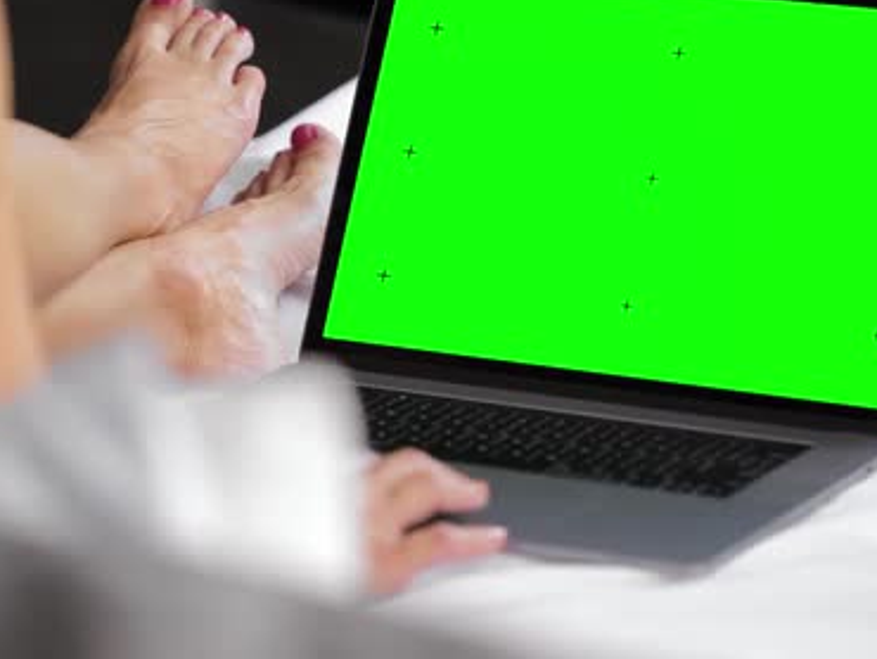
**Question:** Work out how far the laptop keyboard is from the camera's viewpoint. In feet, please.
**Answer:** around 6.8 ft

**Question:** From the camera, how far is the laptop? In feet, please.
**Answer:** around 7.2 ft

